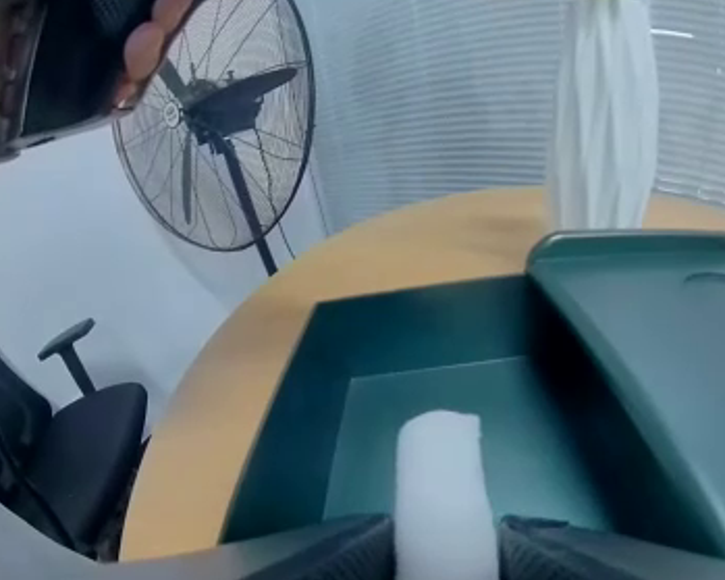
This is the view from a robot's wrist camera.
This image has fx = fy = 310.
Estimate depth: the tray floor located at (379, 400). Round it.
17cm

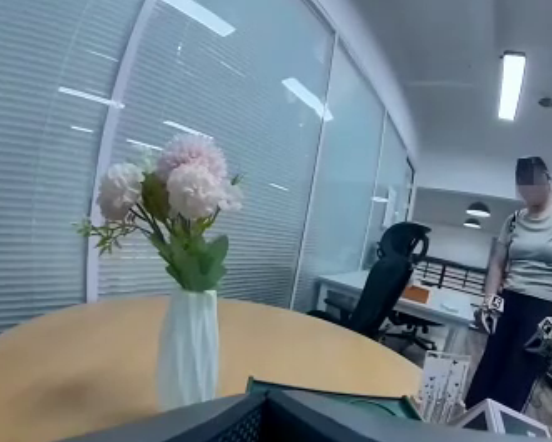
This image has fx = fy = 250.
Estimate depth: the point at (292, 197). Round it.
143cm

